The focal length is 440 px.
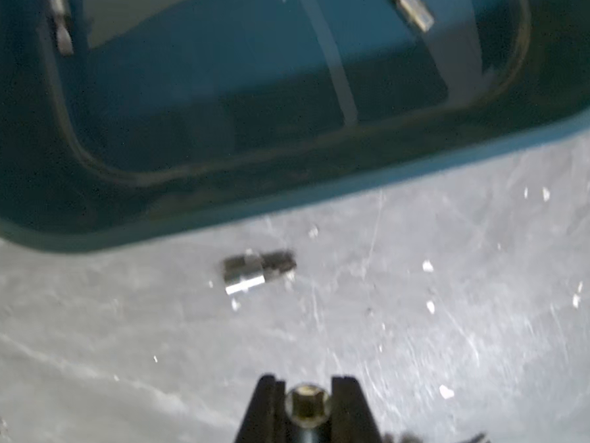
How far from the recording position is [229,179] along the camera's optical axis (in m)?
0.196

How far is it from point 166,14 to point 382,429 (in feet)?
0.683

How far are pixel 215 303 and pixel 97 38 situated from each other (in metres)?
0.127

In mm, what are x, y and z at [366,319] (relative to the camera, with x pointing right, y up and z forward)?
(34, -42, 217)

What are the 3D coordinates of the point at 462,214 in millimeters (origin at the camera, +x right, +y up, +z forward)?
(80, 5, 211)

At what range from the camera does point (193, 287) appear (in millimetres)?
215

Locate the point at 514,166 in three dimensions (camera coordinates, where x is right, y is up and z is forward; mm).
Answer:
(105, 25, 209)

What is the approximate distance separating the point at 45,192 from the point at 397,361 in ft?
0.553

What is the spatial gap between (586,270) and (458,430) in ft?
0.309

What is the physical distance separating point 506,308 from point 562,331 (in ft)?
0.095

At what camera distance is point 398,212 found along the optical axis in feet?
0.692

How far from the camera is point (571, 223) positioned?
0.213 meters

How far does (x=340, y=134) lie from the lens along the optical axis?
7.92 inches

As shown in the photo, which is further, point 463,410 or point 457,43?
point 463,410

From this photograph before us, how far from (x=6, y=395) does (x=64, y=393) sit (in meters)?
0.027

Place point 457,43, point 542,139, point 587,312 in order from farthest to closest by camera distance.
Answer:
point 587,312 > point 457,43 > point 542,139

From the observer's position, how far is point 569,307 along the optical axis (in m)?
0.218

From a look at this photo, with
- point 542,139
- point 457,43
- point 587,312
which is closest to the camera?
point 542,139

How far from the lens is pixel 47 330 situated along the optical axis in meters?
0.217

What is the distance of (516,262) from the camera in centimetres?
21.5

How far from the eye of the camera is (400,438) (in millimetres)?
225

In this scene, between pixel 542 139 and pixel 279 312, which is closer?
pixel 542 139
